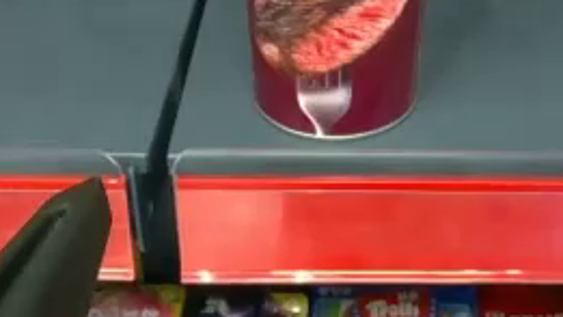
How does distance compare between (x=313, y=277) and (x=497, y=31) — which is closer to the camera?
(x=313, y=277)

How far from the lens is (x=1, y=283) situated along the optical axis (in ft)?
0.326

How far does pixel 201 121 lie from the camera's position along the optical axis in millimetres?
275

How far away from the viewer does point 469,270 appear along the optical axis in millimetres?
254

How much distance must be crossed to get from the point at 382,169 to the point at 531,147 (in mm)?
55

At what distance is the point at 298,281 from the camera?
10.09 inches

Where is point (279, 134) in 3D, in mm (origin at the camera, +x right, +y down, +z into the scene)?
(0, -8, 266)

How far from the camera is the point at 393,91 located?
0.849 feet

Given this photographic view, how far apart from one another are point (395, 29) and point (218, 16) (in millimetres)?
122

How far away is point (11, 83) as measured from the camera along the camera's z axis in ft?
0.998

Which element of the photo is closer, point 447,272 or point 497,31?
point 447,272

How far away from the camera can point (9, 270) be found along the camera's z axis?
102 millimetres

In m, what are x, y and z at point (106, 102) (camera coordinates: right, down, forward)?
(-0.069, -0.021, 0.290)

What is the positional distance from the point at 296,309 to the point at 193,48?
1.277ft

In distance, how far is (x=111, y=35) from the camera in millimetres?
329

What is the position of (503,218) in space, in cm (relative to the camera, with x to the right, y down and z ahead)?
(8.0, 2.2, 24.8)

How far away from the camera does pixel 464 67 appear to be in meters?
0.297

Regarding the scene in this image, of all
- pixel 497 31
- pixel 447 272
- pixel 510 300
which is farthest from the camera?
pixel 510 300

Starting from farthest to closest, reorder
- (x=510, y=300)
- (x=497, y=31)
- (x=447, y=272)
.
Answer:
(x=510, y=300) → (x=497, y=31) → (x=447, y=272)

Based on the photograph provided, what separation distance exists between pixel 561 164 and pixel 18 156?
0.646 feet

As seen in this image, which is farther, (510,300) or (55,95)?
(510,300)

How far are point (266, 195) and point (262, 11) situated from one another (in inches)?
2.46

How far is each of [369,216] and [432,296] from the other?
434 millimetres
